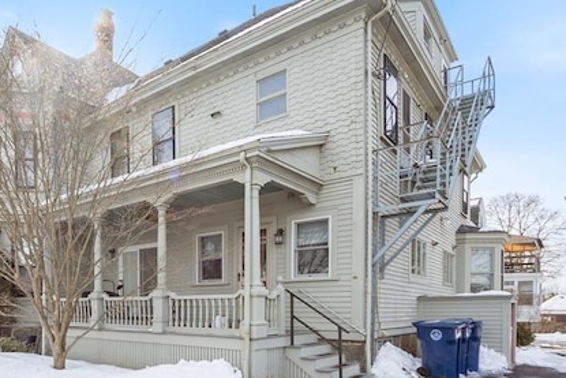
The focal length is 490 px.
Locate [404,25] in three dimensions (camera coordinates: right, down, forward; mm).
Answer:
(2486, -3404, 10737)

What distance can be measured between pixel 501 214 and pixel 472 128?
3699 cm

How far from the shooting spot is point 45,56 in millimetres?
8165

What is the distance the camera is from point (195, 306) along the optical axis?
8925 millimetres

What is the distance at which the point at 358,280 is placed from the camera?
9.19 meters

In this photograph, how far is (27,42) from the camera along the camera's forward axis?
316 inches

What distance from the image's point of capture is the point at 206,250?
1155 centimetres

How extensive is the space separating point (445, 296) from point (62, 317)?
28.1ft

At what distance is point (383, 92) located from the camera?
10.5m

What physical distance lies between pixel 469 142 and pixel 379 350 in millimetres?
5257

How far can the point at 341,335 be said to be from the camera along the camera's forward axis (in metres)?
8.60

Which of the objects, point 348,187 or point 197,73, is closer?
point 348,187

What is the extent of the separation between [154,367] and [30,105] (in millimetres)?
4855

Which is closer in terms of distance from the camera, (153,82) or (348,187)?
(348,187)

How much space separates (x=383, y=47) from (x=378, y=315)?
5.43 metres

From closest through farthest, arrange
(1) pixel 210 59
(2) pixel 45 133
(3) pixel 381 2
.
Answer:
(2) pixel 45 133 → (3) pixel 381 2 → (1) pixel 210 59

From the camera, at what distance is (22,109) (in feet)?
25.6

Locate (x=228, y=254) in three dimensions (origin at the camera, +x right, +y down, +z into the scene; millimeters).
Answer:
(-1267, 1512, 11088)

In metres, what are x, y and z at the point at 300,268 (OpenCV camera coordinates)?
(0.35, 1.63, 10.03)

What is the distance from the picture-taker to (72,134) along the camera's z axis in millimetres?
7927

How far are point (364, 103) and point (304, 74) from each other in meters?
1.53

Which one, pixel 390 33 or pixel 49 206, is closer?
pixel 49 206

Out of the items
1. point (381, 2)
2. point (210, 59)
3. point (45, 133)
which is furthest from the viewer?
point (210, 59)
